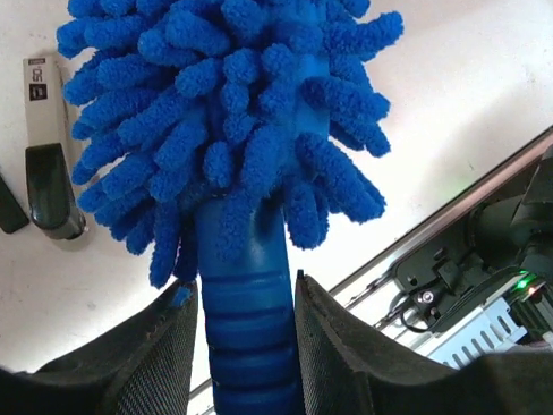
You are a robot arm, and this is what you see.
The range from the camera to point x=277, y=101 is 124 mm.
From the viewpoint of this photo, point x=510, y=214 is 360 mm away.
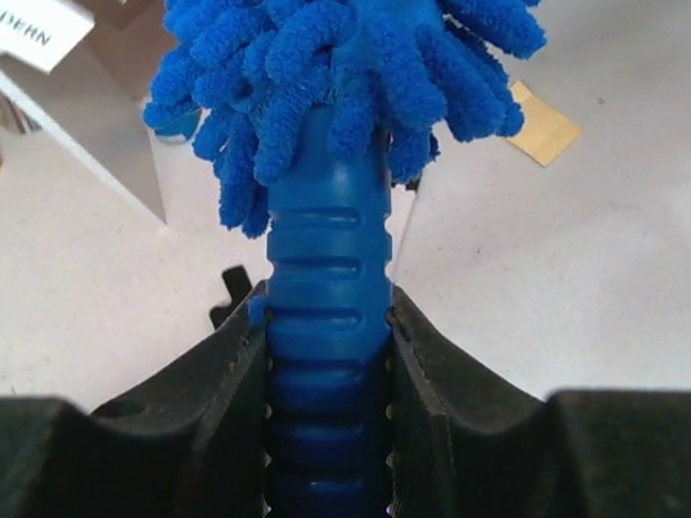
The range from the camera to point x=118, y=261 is 577 mm.
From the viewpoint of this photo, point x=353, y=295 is 108 mm away.
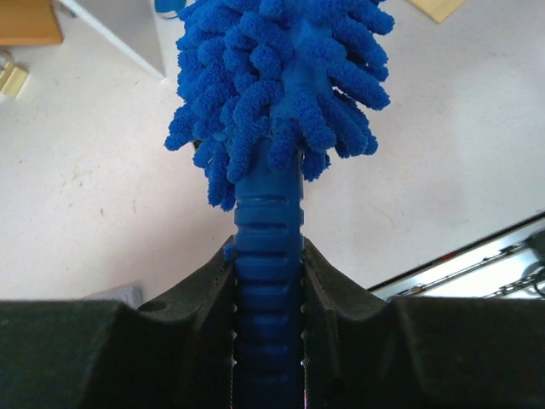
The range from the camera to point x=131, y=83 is 495 mm.
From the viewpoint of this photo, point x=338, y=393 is 72 mm away.
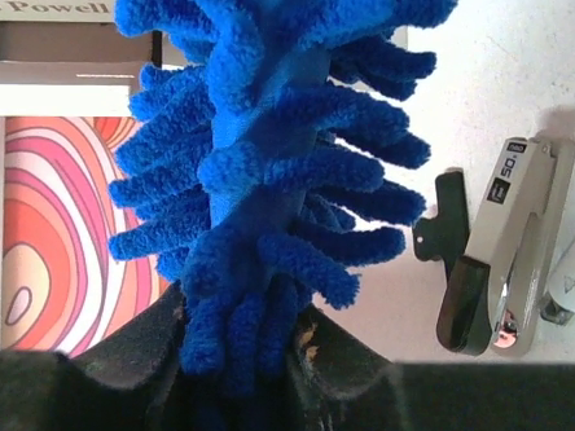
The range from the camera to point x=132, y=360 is 76 mm.
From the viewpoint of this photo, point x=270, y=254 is 102 mm away.
